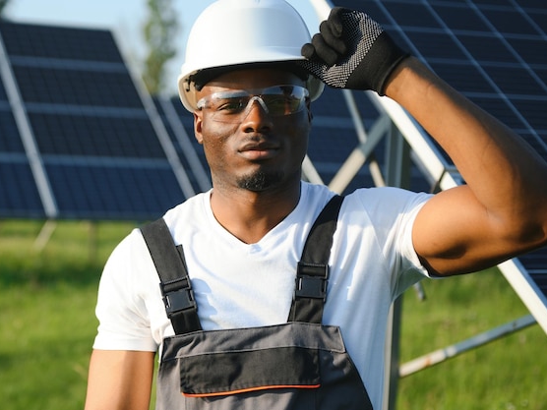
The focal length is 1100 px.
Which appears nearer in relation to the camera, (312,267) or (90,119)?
(312,267)

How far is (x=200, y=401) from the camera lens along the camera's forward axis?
302 cm

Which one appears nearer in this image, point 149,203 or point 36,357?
point 36,357

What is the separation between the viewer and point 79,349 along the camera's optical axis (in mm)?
10051

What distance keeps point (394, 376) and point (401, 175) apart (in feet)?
3.05

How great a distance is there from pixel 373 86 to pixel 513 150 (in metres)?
0.40

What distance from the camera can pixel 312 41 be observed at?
2814mm

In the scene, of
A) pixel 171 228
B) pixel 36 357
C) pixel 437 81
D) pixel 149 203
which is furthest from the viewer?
pixel 149 203

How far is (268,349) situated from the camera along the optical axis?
2955mm

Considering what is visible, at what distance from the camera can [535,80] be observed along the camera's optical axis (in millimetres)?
5326

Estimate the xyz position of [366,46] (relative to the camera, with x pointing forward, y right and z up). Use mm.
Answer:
(2732, 231, 394)

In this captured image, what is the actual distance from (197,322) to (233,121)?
0.56 m

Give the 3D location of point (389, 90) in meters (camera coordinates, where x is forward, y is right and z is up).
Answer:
(2.74, 0.29, 0.28)

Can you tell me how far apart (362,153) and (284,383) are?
2.32m

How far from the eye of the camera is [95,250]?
15309 millimetres

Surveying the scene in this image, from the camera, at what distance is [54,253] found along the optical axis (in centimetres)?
1636

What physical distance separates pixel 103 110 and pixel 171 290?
1031cm

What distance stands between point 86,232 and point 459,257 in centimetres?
1967

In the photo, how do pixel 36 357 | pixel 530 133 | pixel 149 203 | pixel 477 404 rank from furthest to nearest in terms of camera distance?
pixel 149 203
pixel 36 357
pixel 477 404
pixel 530 133

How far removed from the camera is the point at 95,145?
12397mm

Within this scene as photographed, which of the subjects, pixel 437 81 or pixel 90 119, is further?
pixel 90 119

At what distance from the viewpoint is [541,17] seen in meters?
5.90

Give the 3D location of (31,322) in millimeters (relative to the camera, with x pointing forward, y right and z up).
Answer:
(11168, -2445, -1195)
